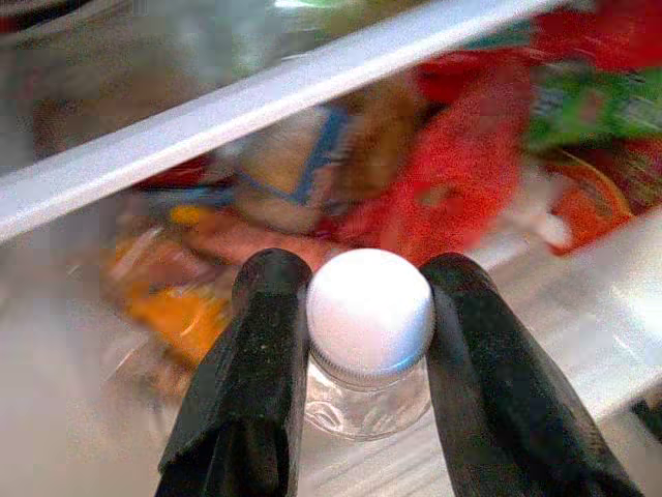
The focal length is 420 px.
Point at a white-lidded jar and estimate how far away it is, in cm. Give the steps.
Pixel: (368, 305)
Edge pixels: (311, 343), (427, 344)
Span in pixels = sqrt((427 - 311)^2 + (344 - 343)^2) = 116 px
Physical span: about 2.2 cm
Depth = focal length * physical span / span in pixels = 420 * 2.2 / 116 = 8.0 cm
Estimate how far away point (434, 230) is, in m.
0.345
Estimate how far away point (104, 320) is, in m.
0.301
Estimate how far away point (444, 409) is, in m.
0.080
